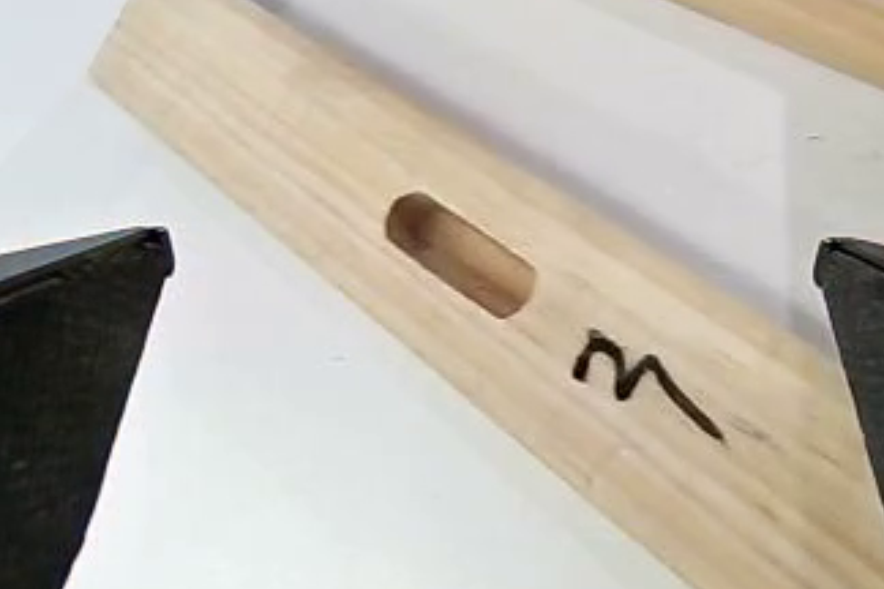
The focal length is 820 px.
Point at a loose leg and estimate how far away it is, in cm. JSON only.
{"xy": [571, 317], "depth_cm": 12.6}
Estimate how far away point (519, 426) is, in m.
0.12
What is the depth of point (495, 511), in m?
0.14
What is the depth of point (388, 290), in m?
0.14
